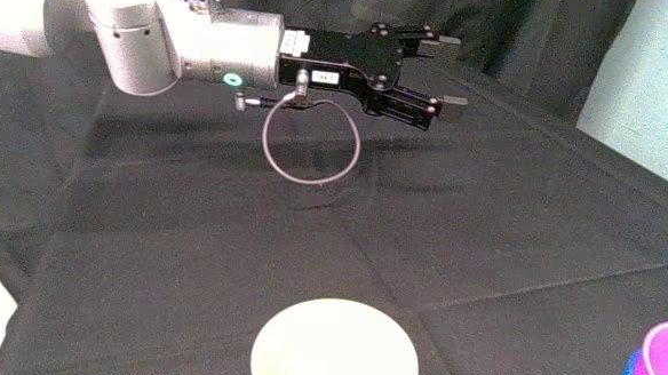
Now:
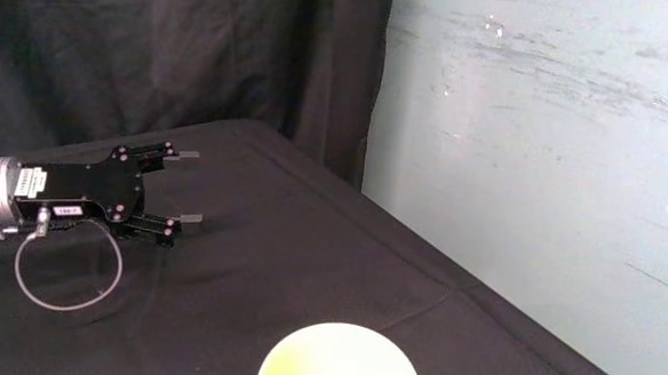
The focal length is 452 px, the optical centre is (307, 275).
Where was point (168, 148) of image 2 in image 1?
[427, 31]
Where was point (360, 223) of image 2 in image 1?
[598, 164]
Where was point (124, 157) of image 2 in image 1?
[384, 32]
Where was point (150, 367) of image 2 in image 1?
[379, 257]
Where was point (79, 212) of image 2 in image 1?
[335, 80]
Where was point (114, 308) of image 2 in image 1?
[334, 199]
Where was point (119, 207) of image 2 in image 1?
[382, 77]
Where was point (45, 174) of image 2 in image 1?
[308, 37]
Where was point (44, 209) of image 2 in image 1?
[303, 71]
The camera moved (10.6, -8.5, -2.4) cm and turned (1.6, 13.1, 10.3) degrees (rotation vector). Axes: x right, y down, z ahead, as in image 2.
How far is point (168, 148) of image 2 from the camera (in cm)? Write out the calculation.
Same point in image 1: (427, 31)
Lens distortion: small
With the camera's turn undone = (427, 31) rotated by (-1.6, -13.1, -10.3) degrees = (278, 45)
Disparity in x = 278 − 168 = 110 px
Pixels from centre = 278 − 307 = -29 px
Depth = (focal length × move right − pixels from centre × move ahead) ÷ disparity = (452 × 10.6 − (-29) × (-2.4)) ÷ 110 = (4791.2 − 69.6) ÷ 110 = 4721.6 ÷ 110 = 42.9 cm
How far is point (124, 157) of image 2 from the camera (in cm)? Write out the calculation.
Same point in image 1: (384, 32)
Lens distortion: small
With the camera's turn undone = (384, 32) rotated by (-1.6, -13.1, -10.3) degrees = (237, 48)
Disparity in x = 237 − 124 = 113 px
Pixels from centre = 237 − 307 = -70 px
Depth = (focal length × move right − pixels from centre × move ahead) ÷ disparity = (452 × 10.6 − (-70) × (-2.4)) ÷ 113 = (4791.2 − 168) ÷ 113 = 4623.2 ÷ 113 = 40.9 cm
